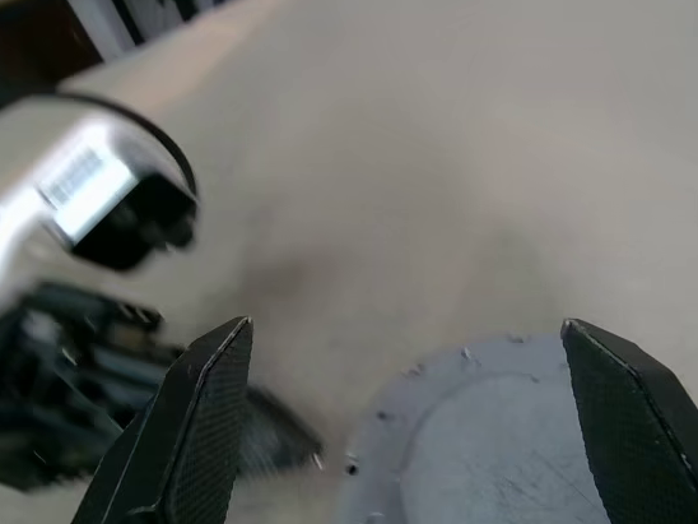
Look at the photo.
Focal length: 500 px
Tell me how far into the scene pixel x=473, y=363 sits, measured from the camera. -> Around 6.1 inches
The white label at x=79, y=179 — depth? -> Around 6.6 inches
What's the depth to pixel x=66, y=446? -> Around 6.3 inches
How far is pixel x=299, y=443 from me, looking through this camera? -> Around 6.1 inches
